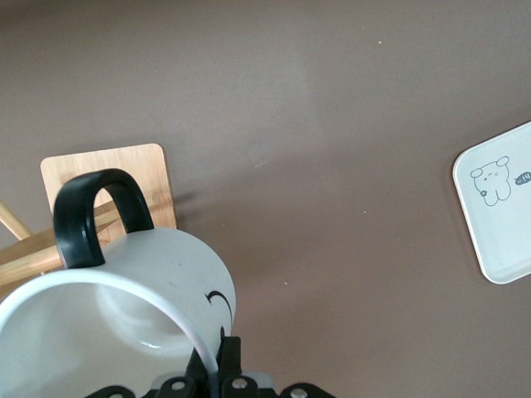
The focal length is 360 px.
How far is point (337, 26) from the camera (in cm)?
45.8
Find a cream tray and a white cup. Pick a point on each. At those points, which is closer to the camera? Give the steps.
Cream tray: at (505, 230), depth ≈ 52.6 cm
White cup: at (151, 275), depth ≈ 13.0 cm
Depths: 13.0 < 52.6
Answer: white cup
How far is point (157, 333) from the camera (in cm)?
20.6
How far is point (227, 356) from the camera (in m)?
0.140
